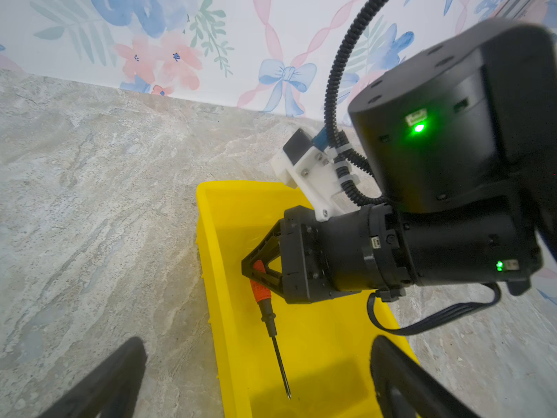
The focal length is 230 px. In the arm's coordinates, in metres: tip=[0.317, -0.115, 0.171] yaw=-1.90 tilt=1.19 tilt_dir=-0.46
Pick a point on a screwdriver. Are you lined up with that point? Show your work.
Screwdriver: pixel (262, 298)
Going straight down, the gripper lands at: (200, 392)
Gap right in the picture ≈ 0.044 m
Gap up in the picture ≈ 0.068 m
Picture right, in the arm's axes = (cos(yaw), sin(yaw)) = (cos(-1.90), sin(-1.90)) = (-0.323, -0.946)
Picture up, in the arm's axes = (-sin(yaw), cos(yaw)) = (0.946, -0.323)
Move = gap right × picture right + gap up × picture up = 0.044 × (-0.323, -0.946) + 0.068 × (0.946, -0.323) = (0.050, -0.064) m
New position = tip + move = (0.317, -0.115) + (0.050, -0.064) = (0.367, -0.179) m
Length of the move = √(0.050² + (-0.064)²) = 0.081 m
Lined up (within 0.02 m)? 0.081 ≥ 0.02, so no
